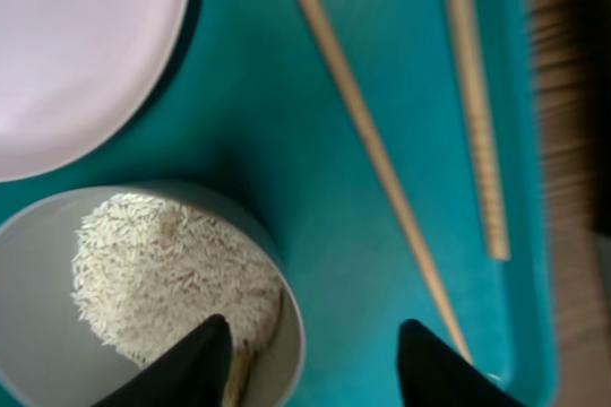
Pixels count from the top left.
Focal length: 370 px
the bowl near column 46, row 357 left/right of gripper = Left
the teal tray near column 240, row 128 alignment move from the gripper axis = Left by 3.1 centimetres, up by 3.3 centimetres
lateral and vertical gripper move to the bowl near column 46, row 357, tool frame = Left by 11.1 centimetres, down by 5.2 centimetres
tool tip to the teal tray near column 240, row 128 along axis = 8.3 centimetres
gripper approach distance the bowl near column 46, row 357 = 3.7 centimetres
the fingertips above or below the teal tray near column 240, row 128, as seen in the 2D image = Below
